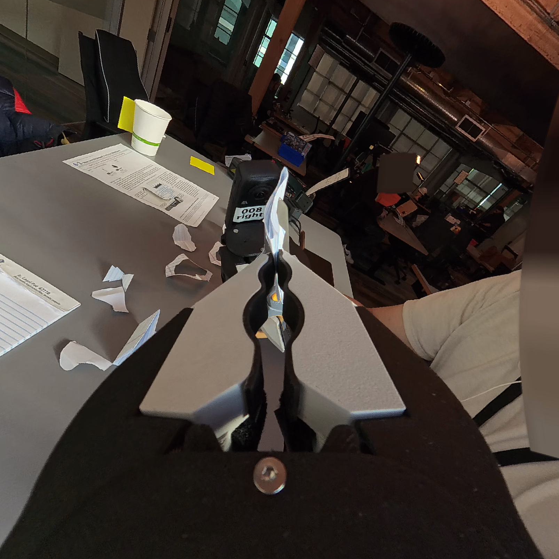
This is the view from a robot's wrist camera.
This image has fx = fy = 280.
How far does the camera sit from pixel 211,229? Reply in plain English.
The estimated depth of pixel 211,229 from the camera is 65 centimetres.
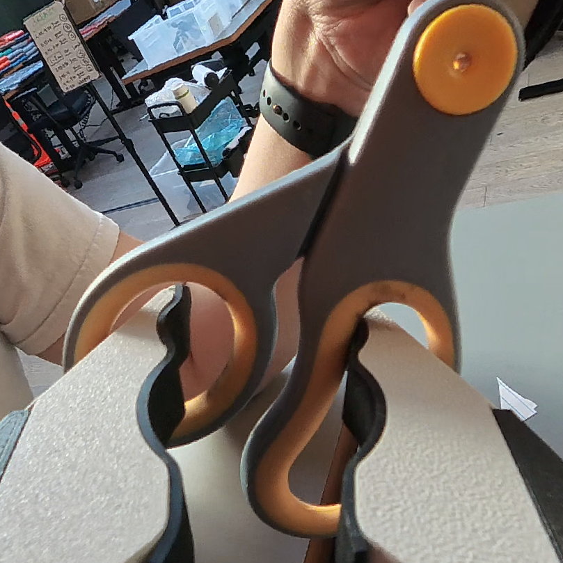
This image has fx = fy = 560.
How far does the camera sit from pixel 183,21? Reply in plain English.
The estimated depth of pixel 183,21 from the camera is 298 centimetres.
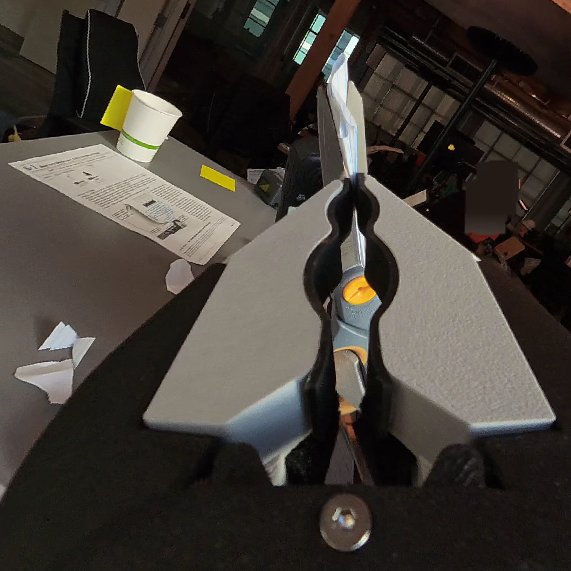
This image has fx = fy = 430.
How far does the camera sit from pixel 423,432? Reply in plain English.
The estimated depth of pixel 423,432 from the camera is 7 centimetres.
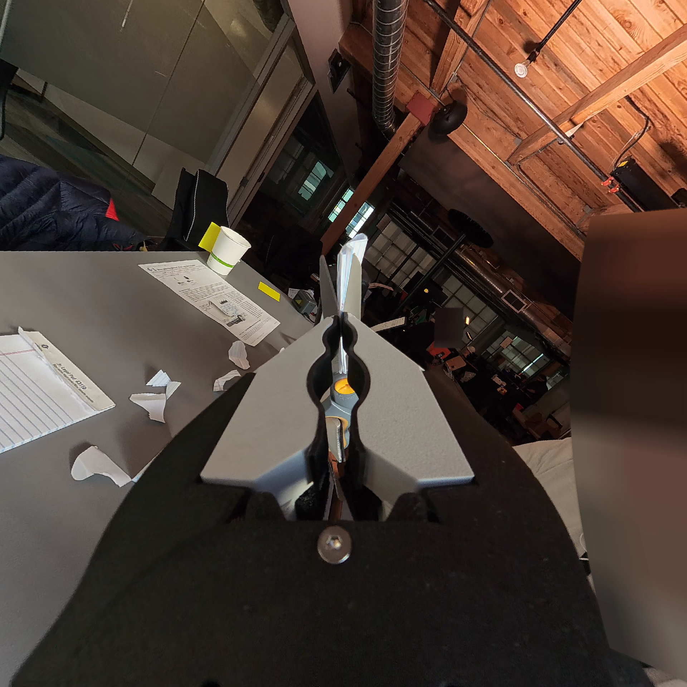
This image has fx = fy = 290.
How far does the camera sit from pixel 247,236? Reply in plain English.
The estimated depth of pixel 247,236 from the camera is 467 centimetres.
